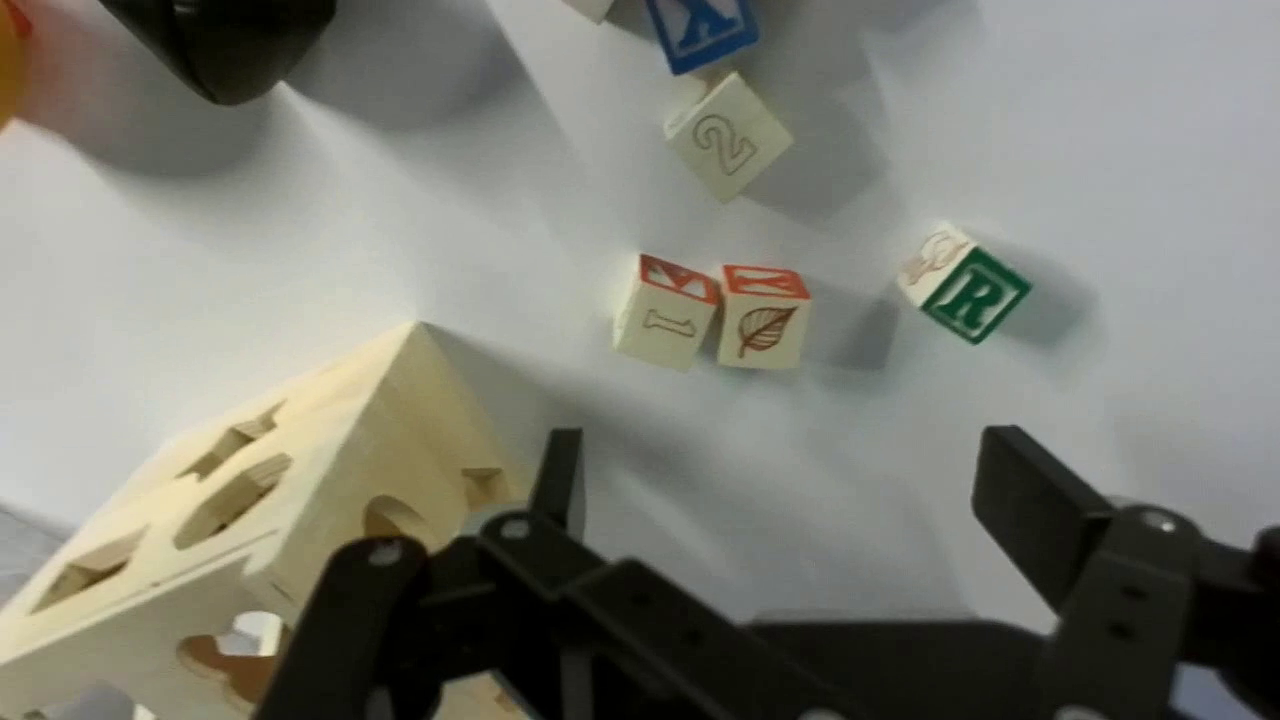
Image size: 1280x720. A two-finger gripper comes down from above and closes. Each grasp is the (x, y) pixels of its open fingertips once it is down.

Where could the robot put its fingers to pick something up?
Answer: [[891, 325], [1011, 216]]

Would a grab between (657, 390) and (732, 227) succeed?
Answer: No

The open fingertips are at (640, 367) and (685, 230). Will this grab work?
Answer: Yes

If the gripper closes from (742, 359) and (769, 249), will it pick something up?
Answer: Yes

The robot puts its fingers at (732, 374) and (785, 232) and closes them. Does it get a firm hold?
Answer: Yes

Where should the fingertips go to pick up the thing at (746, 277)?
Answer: [[735, 384], [777, 219]]

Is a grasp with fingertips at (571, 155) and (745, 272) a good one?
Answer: No

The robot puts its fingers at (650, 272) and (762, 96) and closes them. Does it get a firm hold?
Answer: No

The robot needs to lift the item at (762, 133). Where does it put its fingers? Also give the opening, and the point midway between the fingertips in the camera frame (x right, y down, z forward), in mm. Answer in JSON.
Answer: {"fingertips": [[666, 179], [779, 70]], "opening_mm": 52, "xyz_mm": [27, -83, 256]}

